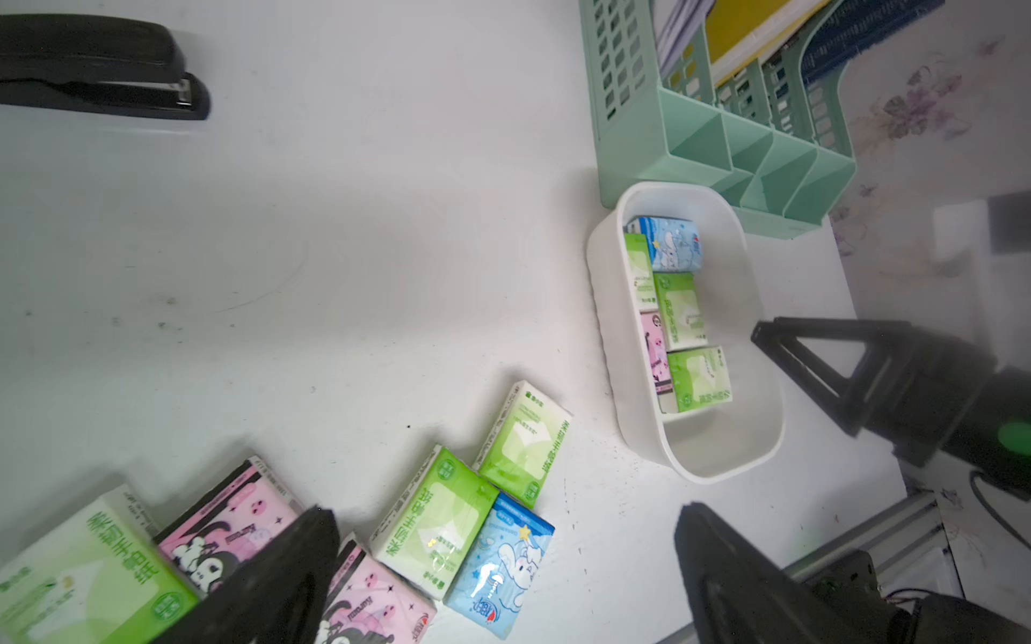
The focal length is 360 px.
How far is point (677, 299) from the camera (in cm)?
35.7
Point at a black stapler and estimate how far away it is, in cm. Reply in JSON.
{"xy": [84, 63], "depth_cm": 20.4}
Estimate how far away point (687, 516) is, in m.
0.092
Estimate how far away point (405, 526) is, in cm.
23.1
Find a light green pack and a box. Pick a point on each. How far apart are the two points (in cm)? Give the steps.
Light green pack: at (427, 531), depth ~ 23.5 cm
Box: at (531, 425), depth ~ 27.6 cm
Gap in the image plane ~ 8.8 cm
Depth gap = 27.6 - 23.5 = 4.1 cm
Straight-line distance = sqrt(gap in the image plane**2 + depth gap**2) = sqrt(8.8**2 + 4.1**2) = 9.7 cm
